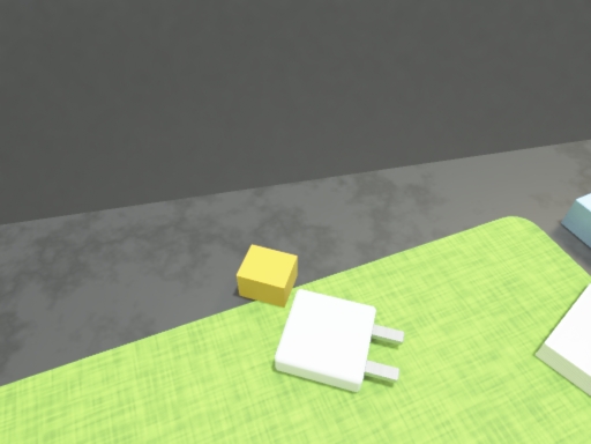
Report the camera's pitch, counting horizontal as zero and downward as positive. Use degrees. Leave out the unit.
47

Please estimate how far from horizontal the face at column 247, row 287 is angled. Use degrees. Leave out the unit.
90

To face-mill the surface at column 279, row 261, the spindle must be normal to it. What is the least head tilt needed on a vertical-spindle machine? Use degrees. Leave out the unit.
0

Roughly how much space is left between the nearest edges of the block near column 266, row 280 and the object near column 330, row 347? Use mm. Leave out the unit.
6

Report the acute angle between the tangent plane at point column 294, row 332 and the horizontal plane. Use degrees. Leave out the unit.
0

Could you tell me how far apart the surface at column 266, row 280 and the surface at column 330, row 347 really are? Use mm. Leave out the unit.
52

